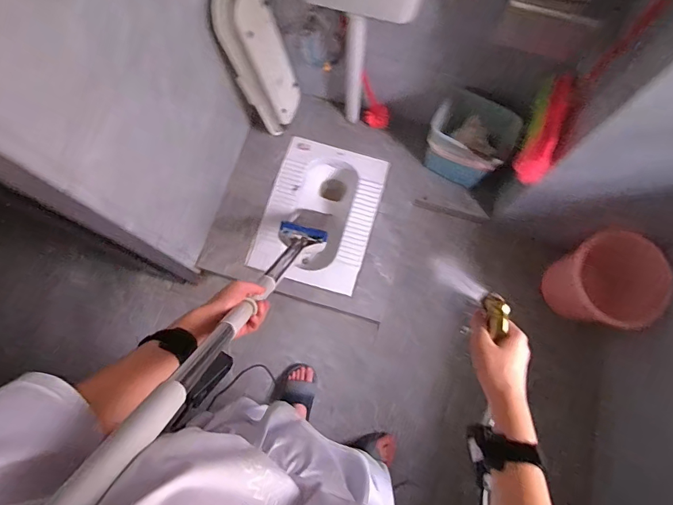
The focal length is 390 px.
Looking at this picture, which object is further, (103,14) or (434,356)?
(434,356)

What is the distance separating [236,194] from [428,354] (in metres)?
0.940

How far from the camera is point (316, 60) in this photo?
1.341m

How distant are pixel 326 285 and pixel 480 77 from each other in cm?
86.0

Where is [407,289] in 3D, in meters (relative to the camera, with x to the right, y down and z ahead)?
(0.268, 0.140, 1.465)

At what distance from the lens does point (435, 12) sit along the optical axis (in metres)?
1.145

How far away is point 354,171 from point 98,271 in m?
1.033

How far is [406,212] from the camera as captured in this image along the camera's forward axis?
1.500 m

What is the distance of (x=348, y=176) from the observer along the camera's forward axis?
64.56 inches

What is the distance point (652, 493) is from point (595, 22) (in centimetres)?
130.1

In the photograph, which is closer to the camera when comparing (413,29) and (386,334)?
(413,29)

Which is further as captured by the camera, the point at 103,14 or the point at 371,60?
the point at 371,60

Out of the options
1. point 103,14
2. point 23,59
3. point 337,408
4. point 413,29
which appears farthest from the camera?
point 337,408

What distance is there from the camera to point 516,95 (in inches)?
48.86

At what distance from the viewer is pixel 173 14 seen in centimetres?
90.5

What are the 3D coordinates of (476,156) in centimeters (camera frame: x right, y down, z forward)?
(49.2, -33.6, 136.2)

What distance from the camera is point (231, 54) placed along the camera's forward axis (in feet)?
3.768

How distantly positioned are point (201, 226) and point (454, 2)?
3.412 ft

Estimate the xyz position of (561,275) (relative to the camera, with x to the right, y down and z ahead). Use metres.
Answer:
(0.809, 0.082, 1.396)

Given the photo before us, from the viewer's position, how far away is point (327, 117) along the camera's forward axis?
1.511 metres

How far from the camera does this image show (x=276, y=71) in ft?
4.226

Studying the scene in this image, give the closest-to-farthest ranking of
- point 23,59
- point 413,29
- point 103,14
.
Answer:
point 23,59 < point 103,14 < point 413,29

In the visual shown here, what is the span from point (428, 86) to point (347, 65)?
11.65 inches
